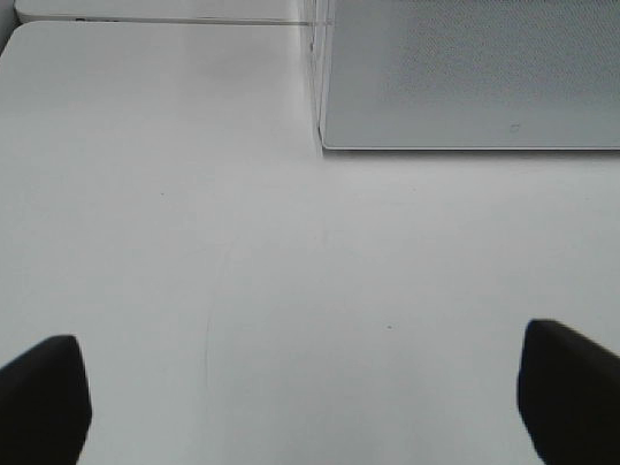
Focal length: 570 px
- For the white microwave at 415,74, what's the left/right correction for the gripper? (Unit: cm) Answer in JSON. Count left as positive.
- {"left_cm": -9.9}
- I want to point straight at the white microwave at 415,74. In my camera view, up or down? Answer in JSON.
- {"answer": "up"}
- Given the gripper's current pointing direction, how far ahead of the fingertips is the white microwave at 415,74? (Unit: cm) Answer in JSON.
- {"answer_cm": 40.0}
